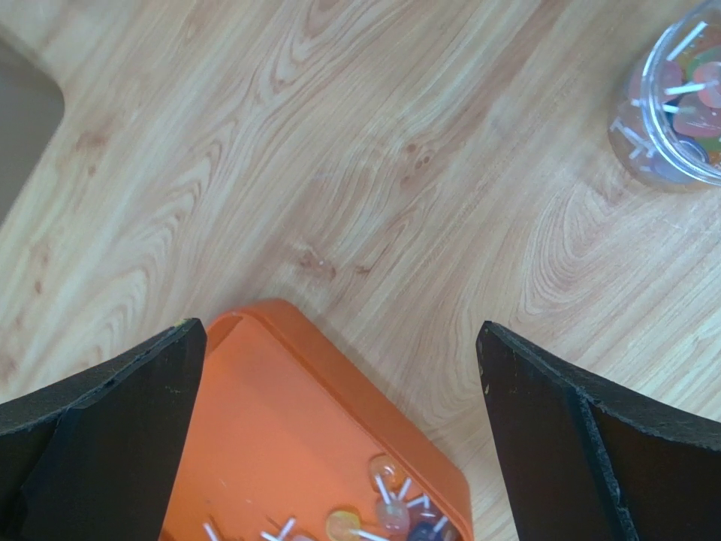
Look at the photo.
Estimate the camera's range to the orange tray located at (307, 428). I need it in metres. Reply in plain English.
The camera depth at the orange tray located at (307, 428) is 0.311 metres.

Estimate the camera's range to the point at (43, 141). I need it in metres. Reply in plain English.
The camera depth at the point at (43, 141) is 0.334 metres.

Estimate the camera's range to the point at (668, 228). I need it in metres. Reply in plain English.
The camera depth at the point at (668, 228) is 0.269 metres.

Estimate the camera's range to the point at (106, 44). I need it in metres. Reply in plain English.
The camera depth at the point at (106, 44) is 0.326 metres.

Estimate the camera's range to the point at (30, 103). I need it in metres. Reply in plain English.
The camera depth at the point at (30, 103) is 0.307 metres.

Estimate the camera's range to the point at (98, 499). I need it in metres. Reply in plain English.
The camera depth at the point at (98, 499) is 0.083 metres.

